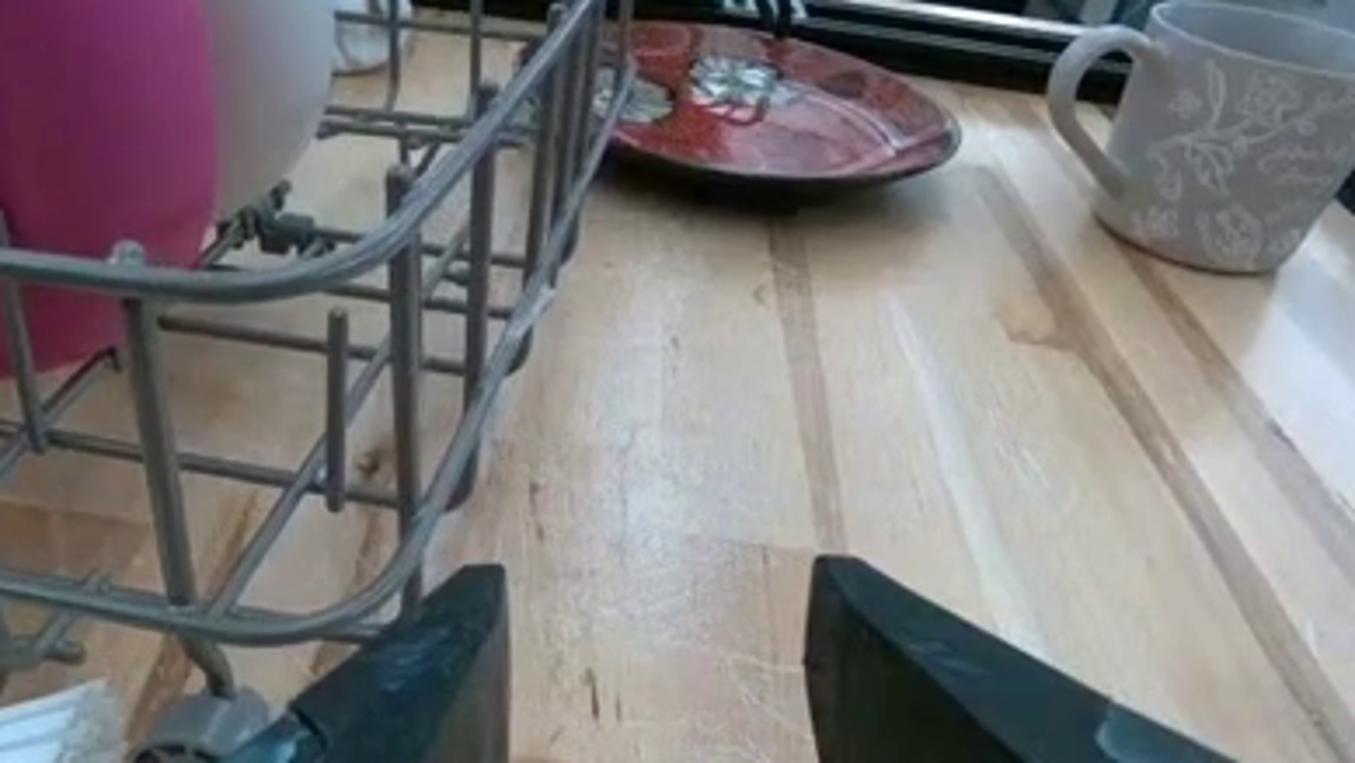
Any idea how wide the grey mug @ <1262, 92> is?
around 5.0 in
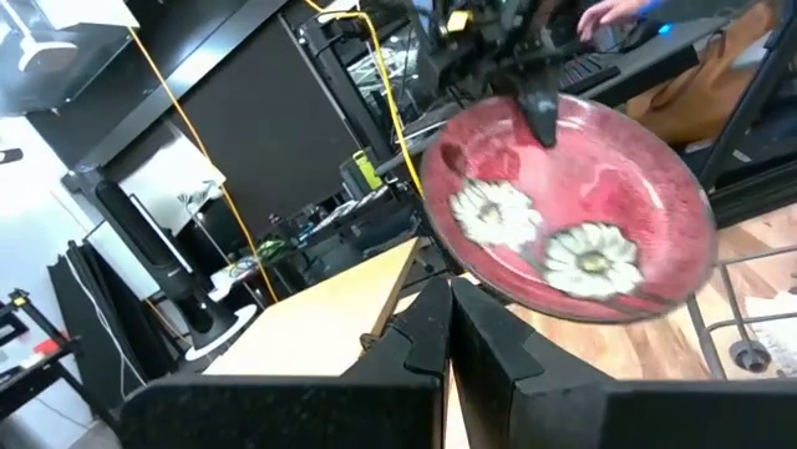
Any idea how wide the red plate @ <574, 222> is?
around 8.3 in
